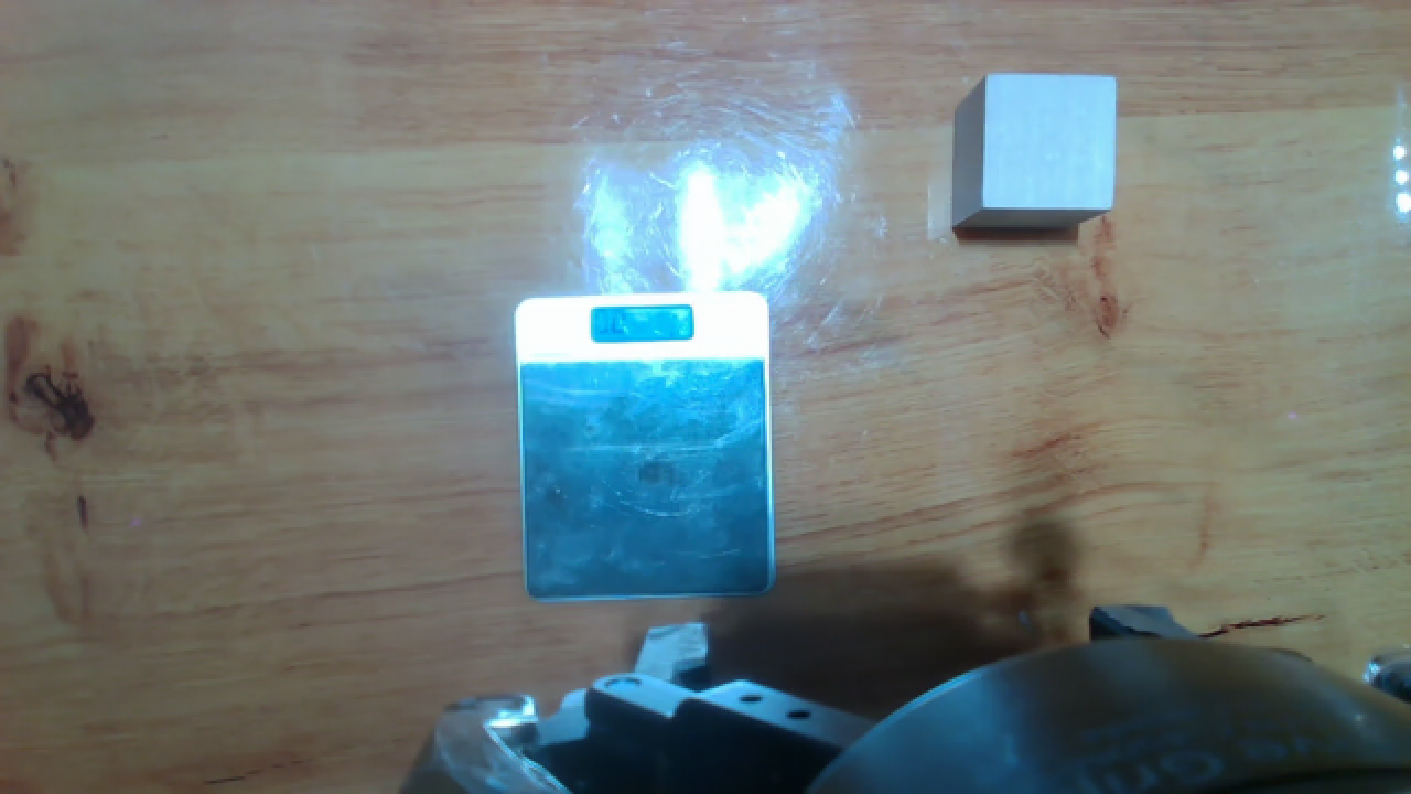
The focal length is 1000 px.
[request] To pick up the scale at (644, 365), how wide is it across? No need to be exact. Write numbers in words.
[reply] one hundred three millimetres
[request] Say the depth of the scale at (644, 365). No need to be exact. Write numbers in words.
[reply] four hundred fourteen millimetres
